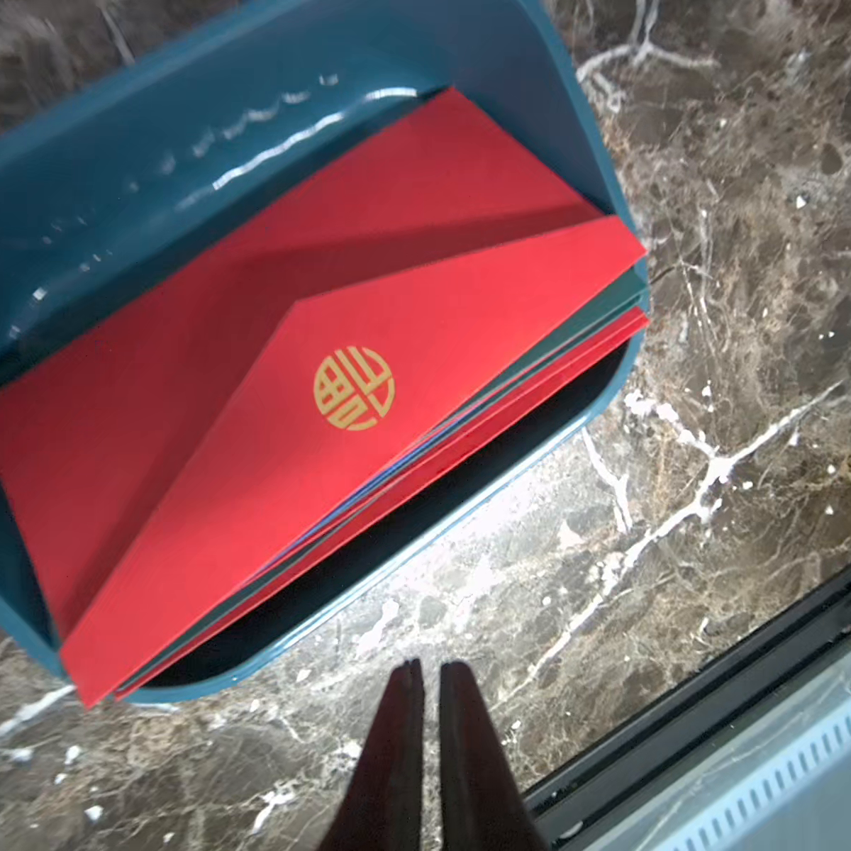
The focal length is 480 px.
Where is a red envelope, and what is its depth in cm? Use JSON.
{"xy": [551, 379], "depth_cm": 17.2}
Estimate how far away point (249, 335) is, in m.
0.169
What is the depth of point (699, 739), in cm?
31.5
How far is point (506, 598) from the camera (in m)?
0.265
